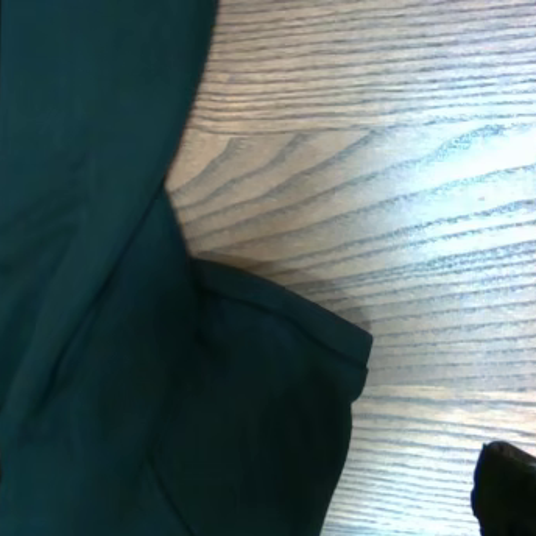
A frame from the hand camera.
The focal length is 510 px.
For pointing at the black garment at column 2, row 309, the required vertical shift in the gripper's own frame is down.
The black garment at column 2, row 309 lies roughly 20 cm from the fingertips.
